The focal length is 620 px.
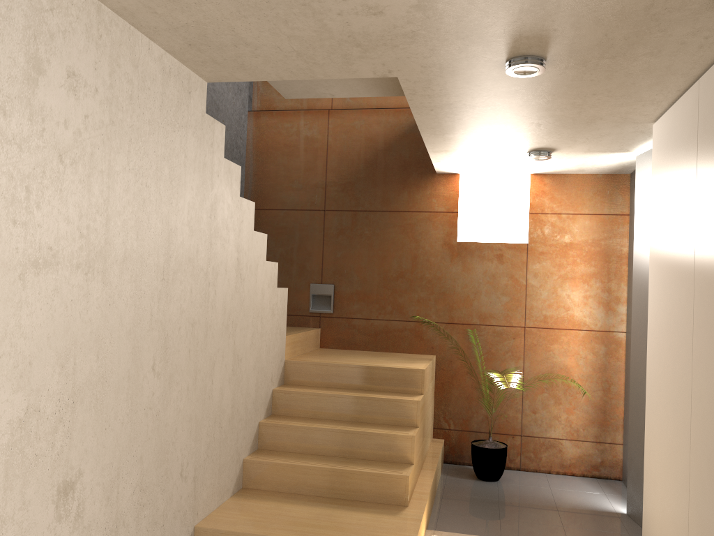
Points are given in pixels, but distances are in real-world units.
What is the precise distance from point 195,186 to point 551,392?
11.6 ft

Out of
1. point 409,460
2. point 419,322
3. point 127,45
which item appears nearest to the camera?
point 127,45

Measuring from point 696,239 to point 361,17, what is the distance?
1783mm

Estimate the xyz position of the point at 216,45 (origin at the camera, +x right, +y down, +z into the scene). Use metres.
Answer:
(-0.61, -0.97, 2.70)

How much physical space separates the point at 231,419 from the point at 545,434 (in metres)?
2.83

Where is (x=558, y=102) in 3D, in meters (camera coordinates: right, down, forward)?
(1.08, -0.89, 3.31)

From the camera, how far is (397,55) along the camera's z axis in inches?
108

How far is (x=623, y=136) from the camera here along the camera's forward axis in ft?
13.0

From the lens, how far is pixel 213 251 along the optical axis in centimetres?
336

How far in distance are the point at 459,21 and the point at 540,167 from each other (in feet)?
9.42

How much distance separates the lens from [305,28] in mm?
2490

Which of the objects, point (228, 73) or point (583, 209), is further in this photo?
point (583, 209)

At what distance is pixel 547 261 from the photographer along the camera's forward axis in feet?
17.2

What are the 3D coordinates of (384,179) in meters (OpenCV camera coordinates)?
(0.25, -0.79, 5.56)

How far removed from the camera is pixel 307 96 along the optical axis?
4381mm

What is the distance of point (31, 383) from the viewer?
2037mm

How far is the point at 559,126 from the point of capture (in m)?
3.79

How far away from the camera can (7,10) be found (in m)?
1.89

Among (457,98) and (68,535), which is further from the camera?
(457,98)

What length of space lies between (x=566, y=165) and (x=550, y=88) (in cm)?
195

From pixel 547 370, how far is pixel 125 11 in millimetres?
4199

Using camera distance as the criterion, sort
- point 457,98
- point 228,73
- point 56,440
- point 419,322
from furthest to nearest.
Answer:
point 419,322
point 457,98
point 228,73
point 56,440

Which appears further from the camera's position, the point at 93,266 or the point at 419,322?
the point at 419,322
